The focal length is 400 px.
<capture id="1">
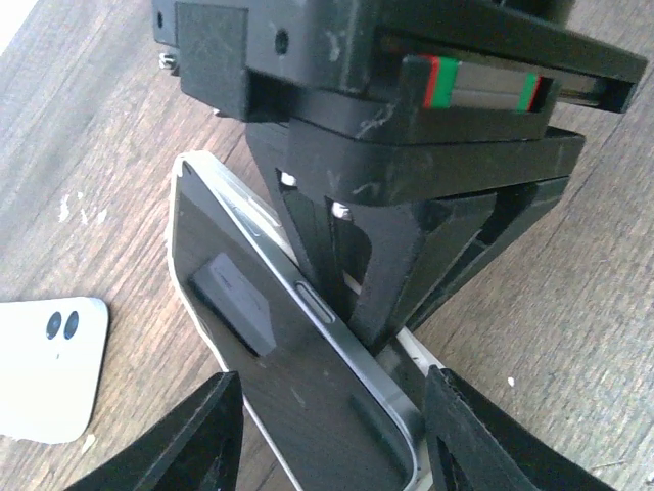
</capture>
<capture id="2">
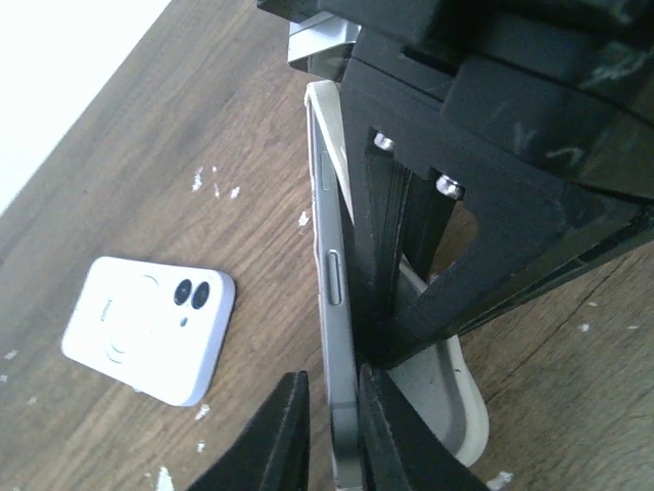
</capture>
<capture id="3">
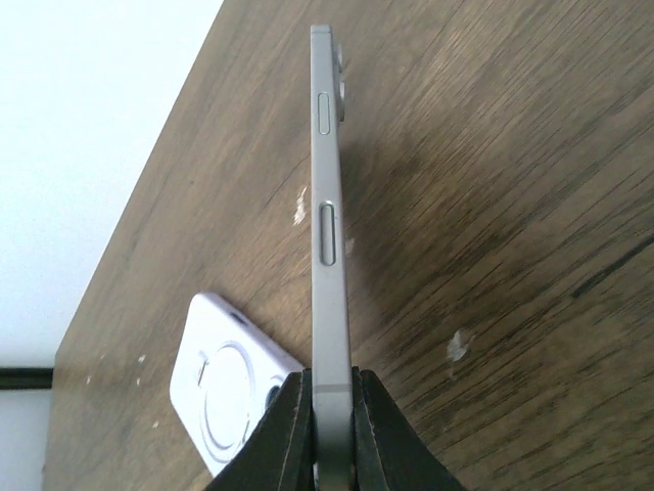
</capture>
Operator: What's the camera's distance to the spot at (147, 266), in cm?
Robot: About 38.8 cm
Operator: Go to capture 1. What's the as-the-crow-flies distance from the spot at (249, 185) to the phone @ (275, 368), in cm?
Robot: About 10.6 cm
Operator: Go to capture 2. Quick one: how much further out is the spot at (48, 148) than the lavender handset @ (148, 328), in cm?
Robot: About 23.8 cm
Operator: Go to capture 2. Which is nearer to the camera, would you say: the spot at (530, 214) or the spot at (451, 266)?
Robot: The spot at (530, 214)
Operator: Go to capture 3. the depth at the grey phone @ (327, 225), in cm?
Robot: About 9.5 cm
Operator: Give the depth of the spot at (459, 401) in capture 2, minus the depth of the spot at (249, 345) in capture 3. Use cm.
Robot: -9.7 cm
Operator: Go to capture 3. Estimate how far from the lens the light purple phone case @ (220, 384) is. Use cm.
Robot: About 21.1 cm
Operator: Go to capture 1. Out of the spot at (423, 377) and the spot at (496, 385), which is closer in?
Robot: The spot at (423, 377)
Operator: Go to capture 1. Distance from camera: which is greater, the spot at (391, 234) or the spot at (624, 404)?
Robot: The spot at (624, 404)
